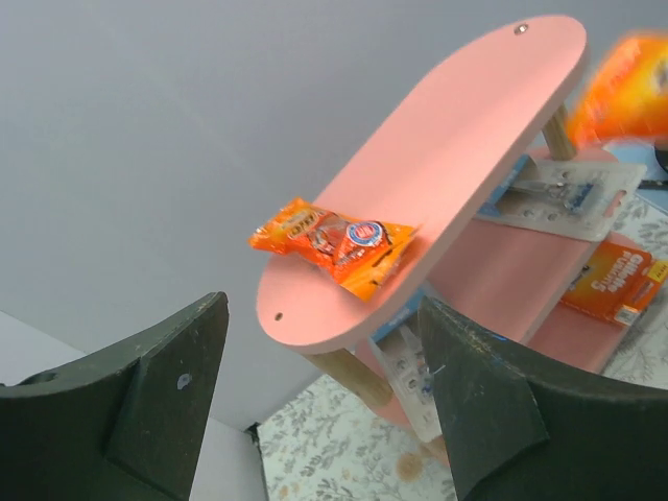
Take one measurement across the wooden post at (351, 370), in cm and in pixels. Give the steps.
Actual size: about 2.9 cm
Edge pixels: (341, 384), (360, 360)
Size in the image = sqrt((360 - 341)^2 + (384 - 360)^2) = 31 px
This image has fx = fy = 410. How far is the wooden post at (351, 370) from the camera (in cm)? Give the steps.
Depth = focal length * actual size / size in the image = 410 * 2.9 / 31 = 38.4 cm
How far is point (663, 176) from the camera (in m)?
0.599
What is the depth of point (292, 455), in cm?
71.1
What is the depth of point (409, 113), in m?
0.428
